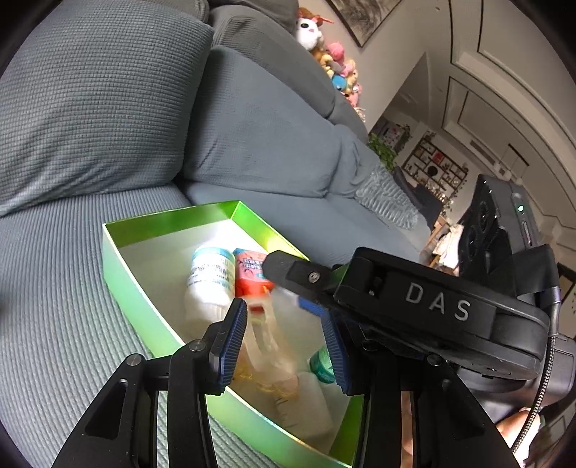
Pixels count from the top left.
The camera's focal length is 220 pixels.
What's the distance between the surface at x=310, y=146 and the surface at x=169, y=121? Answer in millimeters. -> 494 millimetres.
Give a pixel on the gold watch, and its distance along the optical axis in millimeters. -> No gold watch in view.
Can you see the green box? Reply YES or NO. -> YES.
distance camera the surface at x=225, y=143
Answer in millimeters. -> 446 millimetres.
